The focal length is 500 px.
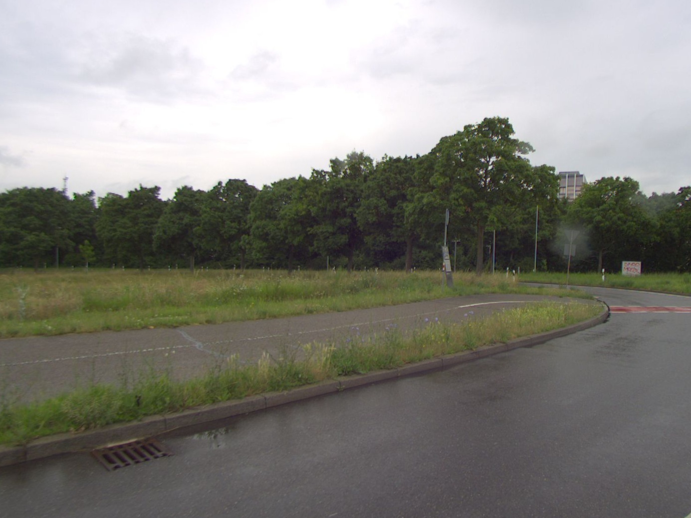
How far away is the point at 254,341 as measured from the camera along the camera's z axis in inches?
306

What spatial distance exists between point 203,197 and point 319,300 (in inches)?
2400

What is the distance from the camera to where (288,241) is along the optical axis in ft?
172

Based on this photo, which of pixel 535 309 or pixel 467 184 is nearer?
pixel 535 309

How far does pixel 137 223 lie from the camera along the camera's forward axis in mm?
80214

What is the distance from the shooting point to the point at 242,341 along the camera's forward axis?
7.65 m

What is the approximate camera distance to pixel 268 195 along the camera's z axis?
58.2 metres

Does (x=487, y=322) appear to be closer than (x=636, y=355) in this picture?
No

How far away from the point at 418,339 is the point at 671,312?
11.8 m

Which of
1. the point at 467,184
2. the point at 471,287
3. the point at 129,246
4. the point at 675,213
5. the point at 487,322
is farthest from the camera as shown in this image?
the point at 129,246

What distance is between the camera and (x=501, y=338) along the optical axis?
8645mm

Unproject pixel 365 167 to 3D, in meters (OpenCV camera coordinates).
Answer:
(2.12, -9.06, 51.17)

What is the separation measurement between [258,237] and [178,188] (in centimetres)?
2458

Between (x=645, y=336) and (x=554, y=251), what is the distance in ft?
227

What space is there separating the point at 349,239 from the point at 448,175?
1990 centimetres

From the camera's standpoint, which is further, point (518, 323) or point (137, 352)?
point (518, 323)

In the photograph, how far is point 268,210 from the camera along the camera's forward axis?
58.4 meters

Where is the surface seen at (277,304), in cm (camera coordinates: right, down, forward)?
(-162, 106, 1200)

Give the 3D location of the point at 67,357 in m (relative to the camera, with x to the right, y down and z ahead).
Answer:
(-3.40, 1.17, 6.36)

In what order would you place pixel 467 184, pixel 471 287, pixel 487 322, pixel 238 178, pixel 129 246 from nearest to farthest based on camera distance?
pixel 487 322, pixel 471 287, pixel 467 184, pixel 238 178, pixel 129 246

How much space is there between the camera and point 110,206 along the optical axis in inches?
3248

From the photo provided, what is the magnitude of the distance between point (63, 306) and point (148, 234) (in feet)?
246

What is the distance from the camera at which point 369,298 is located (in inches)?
540
